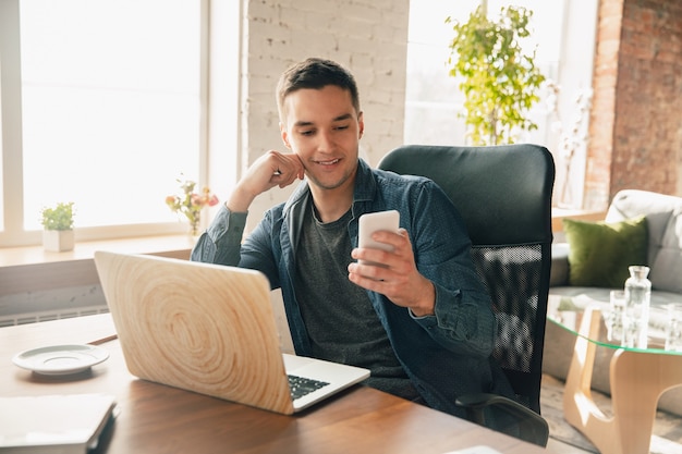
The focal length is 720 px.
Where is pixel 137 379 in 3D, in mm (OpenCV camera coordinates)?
(-340, 255, 1198)

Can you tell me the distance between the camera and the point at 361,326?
1.58 metres

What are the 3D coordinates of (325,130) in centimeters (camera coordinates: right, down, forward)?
(-4, -22, 160)

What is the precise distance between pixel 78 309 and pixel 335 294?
1420 millimetres

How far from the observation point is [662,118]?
16.8 ft

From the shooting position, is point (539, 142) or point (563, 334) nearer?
point (563, 334)

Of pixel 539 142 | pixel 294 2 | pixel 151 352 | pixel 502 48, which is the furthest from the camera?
pixel 539 142

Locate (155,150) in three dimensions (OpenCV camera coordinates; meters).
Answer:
(-0.81, -0.33, 3.12)

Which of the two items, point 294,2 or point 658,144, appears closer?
point 294,2

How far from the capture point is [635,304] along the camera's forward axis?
249cm

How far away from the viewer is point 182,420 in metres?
1.02

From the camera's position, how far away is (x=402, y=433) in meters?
0.99

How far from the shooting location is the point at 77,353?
4.25 ft

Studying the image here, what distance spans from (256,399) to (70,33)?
7.40 feet

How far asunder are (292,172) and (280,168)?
0.03 m

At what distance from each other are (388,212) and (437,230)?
1.27 ft

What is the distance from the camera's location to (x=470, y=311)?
1.38 meters

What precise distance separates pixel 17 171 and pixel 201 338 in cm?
202

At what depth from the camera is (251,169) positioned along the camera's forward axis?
1.74 meters

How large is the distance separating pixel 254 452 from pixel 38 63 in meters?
2.32

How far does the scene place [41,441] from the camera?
34.8 inches

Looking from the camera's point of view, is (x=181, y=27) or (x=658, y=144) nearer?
(x=181, y=27)

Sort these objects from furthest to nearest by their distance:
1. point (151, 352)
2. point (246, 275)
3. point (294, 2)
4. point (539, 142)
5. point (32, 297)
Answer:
point (539, 142) → point (294, 2) → point (32, 297) → point (151, 352) → point (246, 275)
